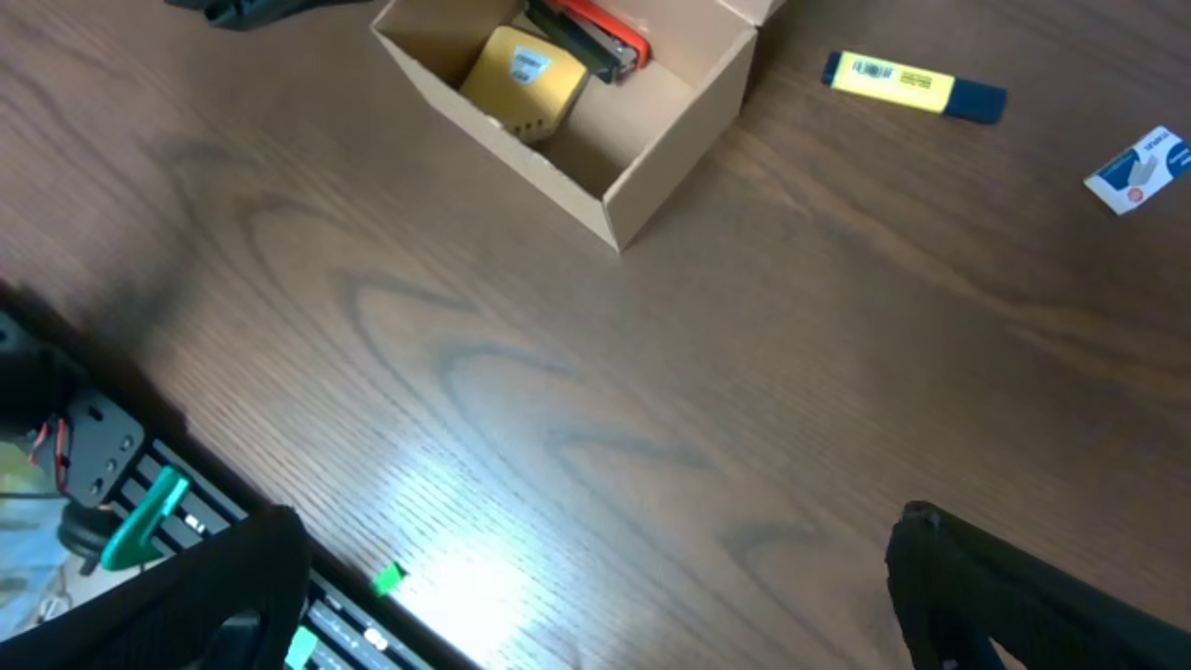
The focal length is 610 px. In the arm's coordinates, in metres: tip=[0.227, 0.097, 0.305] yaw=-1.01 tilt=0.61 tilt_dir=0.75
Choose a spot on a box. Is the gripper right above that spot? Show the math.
Box: at (618, 112)
Where the gripper would land: (652, 466)
Error right in the image ≈ -0.022 m
Error up in the image ≈ 0.253 m
Image right, in the arm's axes = (cos(yaw), sin(yaw)) = (cos(-1.01), sin(-1.01)) = (0.532, -0.847)
Image up, in the arm's axes = (-sin(yaw), cos(yaw)) = (0.847, 0.532)
Move = error right × image right + error up × image up = -0.022 × (0.532, -0.847) + 0.253 × (0.847, 0.532) = (0.203, 0.153) m
Target = tip + move = (0.227, 0.097) + (0.203, 0.153) = (0.430, 0.250) m
Length of the move = √(0.203² + 0.153²) = 0.254 m
Lined up (within 0.02 m)? 0.254 ≥ 0.02, so no
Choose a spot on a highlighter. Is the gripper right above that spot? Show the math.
Highlighter: at (875, 77)
Where the gripper would land: (652, 466)
Error right in the image ≈ 0.155 m
Error up in the image ≈ 0.263 m
Image right, in the arm's axes = (cos(yaw), sin(yaw)) = (cos(-1.01), sin(-1.01)) = (0.532, -0.847)
Image up, in the arm's axes = (-sin(yaw), cos(yaw)) = (0.847, 0.532)
Move = error right × image right + error up × image up = 0.155 × (0.532, -0.847) + 0.263 × (0.847, 0.532) = (0.305, 0.009) m
Target = tip + move = (0.227, 0.097) + (0.305, 0.009) = (0.532, 0.106) m
Length of the move = √(0.305² + 0.009²) = 0.305 m
Lined up (within 0.02 m)? 0.305 ≥ 0.02, so no
